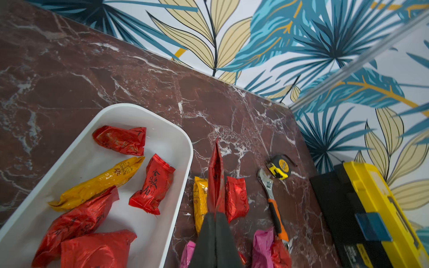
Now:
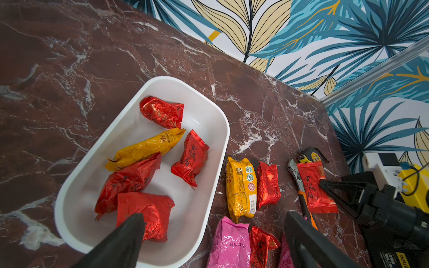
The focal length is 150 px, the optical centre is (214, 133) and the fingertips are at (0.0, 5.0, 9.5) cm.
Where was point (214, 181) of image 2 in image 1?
[176, 207]
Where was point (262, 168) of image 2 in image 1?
[230, 183]
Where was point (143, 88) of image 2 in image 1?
[96, 118]
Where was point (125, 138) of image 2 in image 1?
[78, 171]
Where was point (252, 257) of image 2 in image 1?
out of view
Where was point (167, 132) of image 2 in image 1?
[122, 163]
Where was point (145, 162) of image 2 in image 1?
[96, 200]
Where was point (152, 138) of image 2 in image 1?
[104, 173]
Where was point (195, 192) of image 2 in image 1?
[159, 220]
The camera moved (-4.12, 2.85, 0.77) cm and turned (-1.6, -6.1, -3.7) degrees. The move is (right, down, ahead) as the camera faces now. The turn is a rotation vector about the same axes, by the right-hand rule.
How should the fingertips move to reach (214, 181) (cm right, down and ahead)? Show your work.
Match in image 1: (176, 207)
Lens distortion: small
Without the rotation = (176, 207) rotated by (1.6, 6.1, 3.7) degrees = (189, 198)
Disparity in x = 189 − 214 = -25 px
Pixels from centre = 189 − 214 = -25 px
Depth = (focal length × move right − pixels from centre × move ahead) ÷ disparity = (150 × (-4.12) − (-25) × 0.77) ÷ (-25) = (-618 − (-19.25)) ÷ (-25) = -598.75 ÷ (-25) = 23.9 cm
Right of the camera ≈ 0.1 cm
Down from the camera ≈ 7.1 cm
Offset = (right, down, depth) − fingertips = (0.1, 7.1, 23.9) − (0.0, 5.0, 9.5) = (0.1, 2.1, 14.4) cm
Would the fingertips close on that exact spot? no
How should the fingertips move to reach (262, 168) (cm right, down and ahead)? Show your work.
Match in image 1: (230, 183)
Lens distortion: small
Without the rotation = (230, 183) rotated by (1.6, 6.1, 3.7) degrees = (243, 181)
Disparity in x = 243 − 262 = -19 px
Pixels from centre = 243 − 214 = 29 px
Depth = (focal length × move right − pixels from centre × move ahead) ÷ disparity = (150 × (-4.12) − 29 × 0.77) ÷ (-19) = (-618 − 22.33) ÷ (-19) = -640.33 ÷ (-19) = 33.7 cm
Right of the camera ≈ 10.8 cm
Down from the camera ≈ 7.4 cm
Offset = (right, down, depth) − fingertips = (10.8, 7.4, 33.7) − (0.0, 5.0, 9.5) = (10.8, 2.4, 24.2) cm
Would the fingertips close on that exact spot? no
